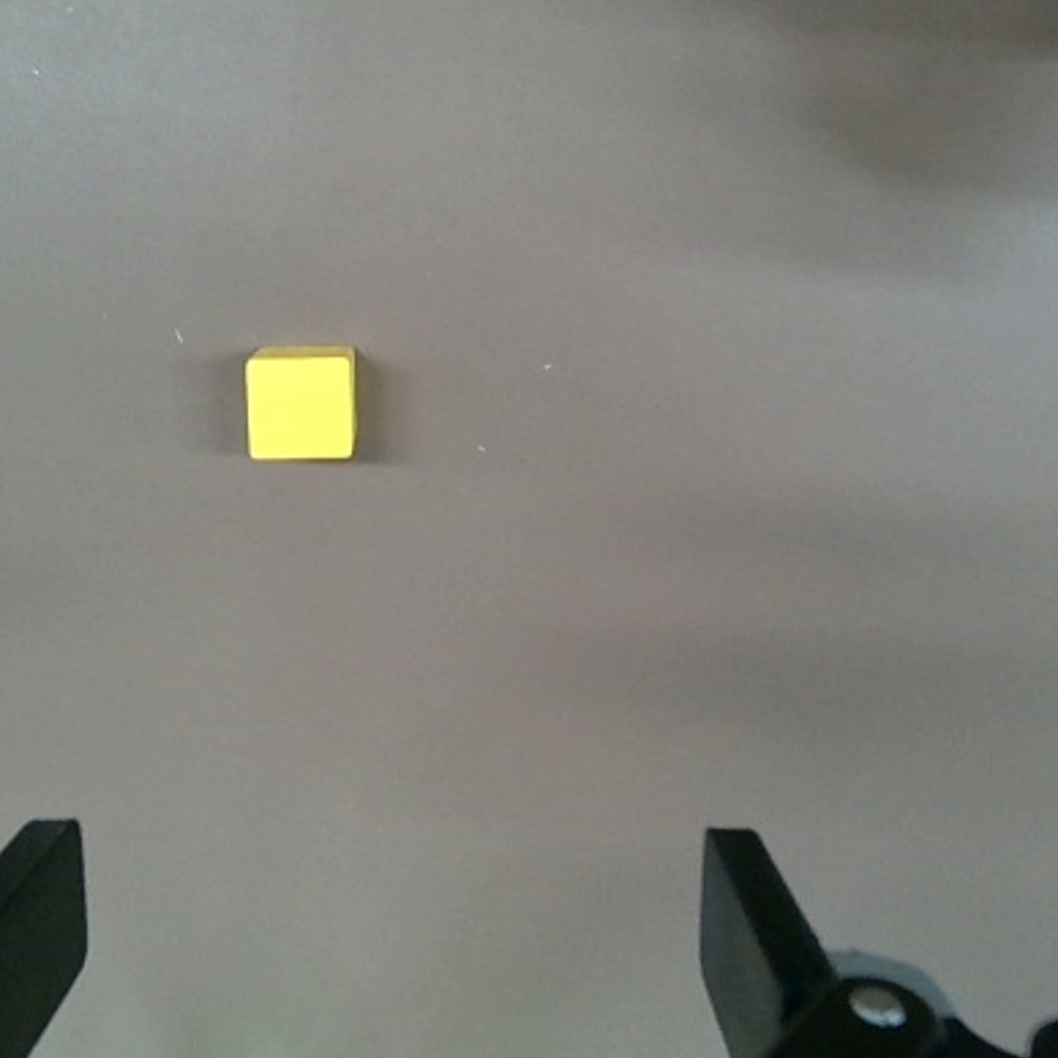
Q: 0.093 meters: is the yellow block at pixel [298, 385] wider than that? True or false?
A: false
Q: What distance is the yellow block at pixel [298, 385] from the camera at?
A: 50.2 centimeters
